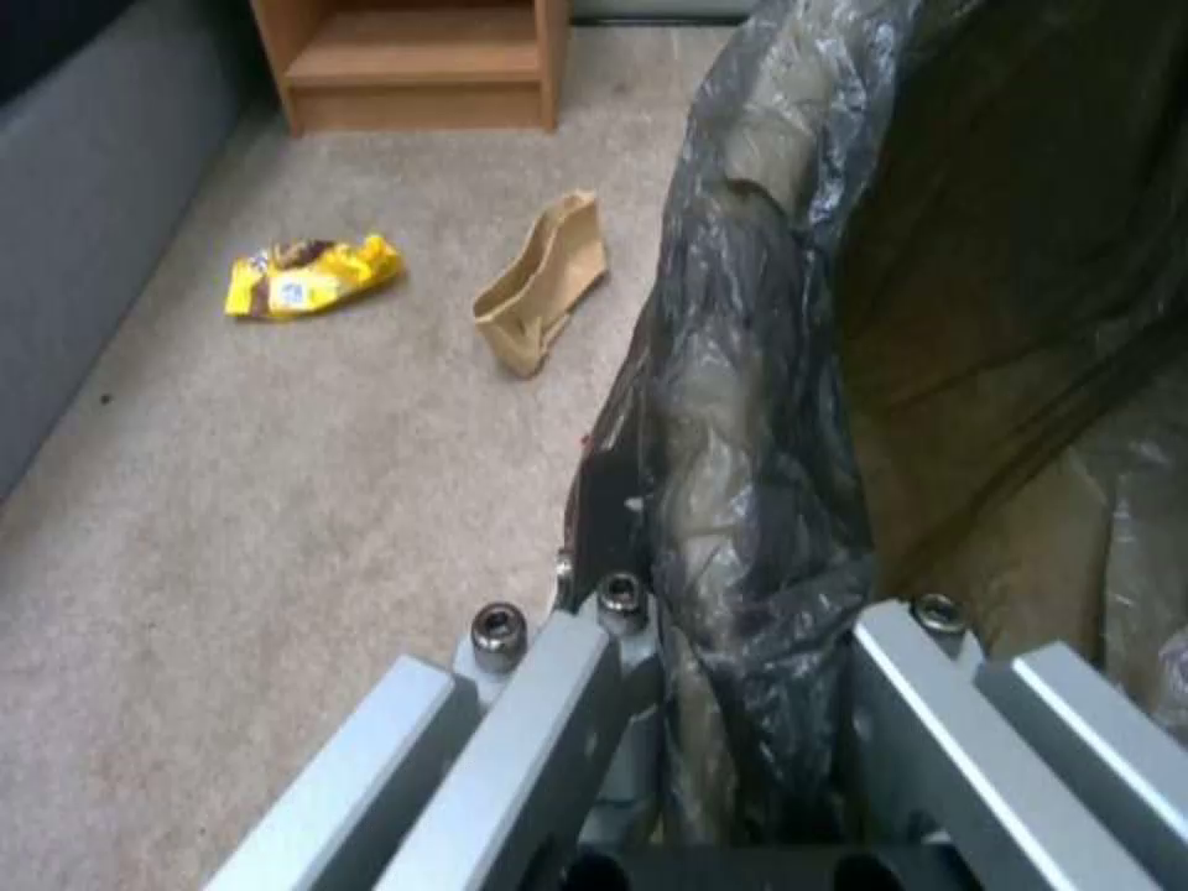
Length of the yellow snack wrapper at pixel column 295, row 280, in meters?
about 0.190 meters
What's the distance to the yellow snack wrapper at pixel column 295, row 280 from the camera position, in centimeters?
about 65.7 centimeters
